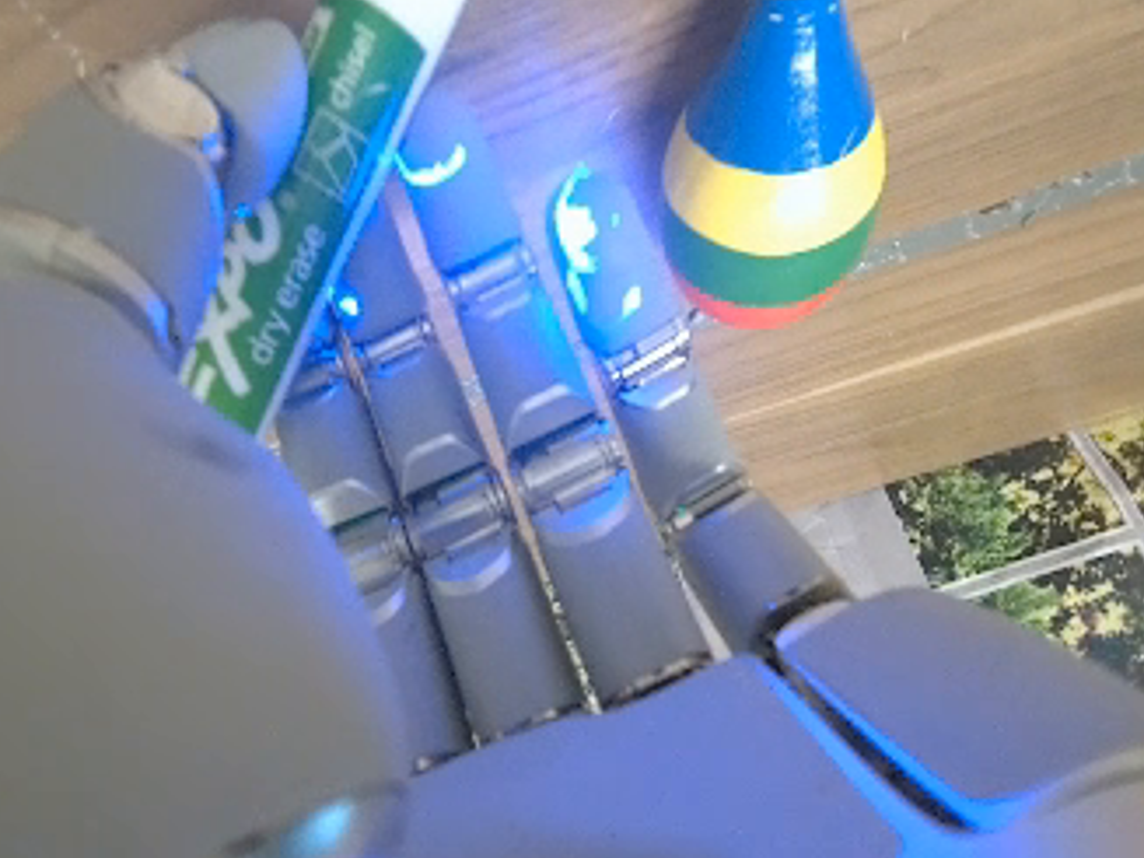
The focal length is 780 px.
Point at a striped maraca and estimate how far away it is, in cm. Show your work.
Location: (774, 124)
Endpoints: (687, 105), (872, 105)
Size in pixels = 872 − 687 = 185 px
True size ≈ 4.2 cm
Distance from the camera = focal length × true size / size in pixels = 780 × 4.2 / 185 = 17.7 cm
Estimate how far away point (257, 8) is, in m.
0.168
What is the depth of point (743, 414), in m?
0.389
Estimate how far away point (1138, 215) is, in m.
0.309
